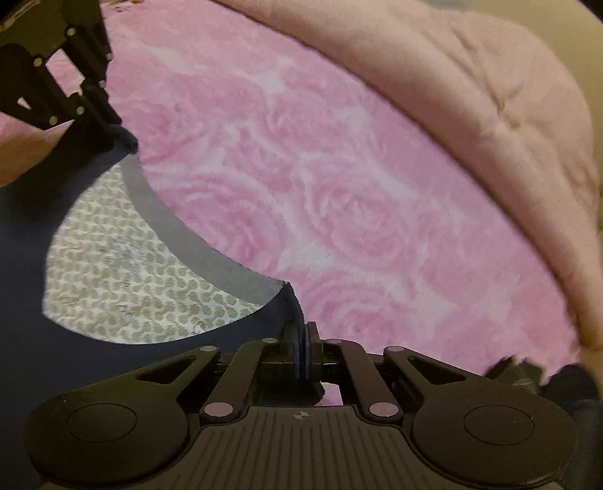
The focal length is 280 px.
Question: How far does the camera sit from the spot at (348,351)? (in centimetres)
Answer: ~9.0 cm

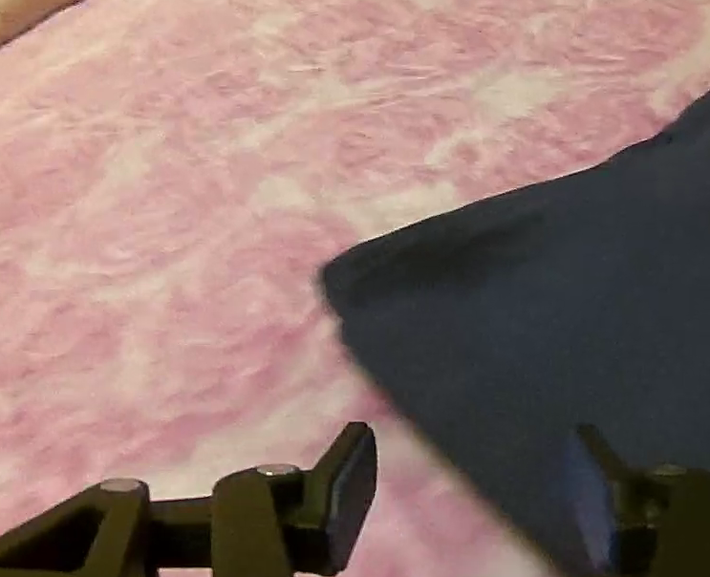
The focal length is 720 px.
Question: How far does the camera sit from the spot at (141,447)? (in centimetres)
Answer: ~28.9 cm

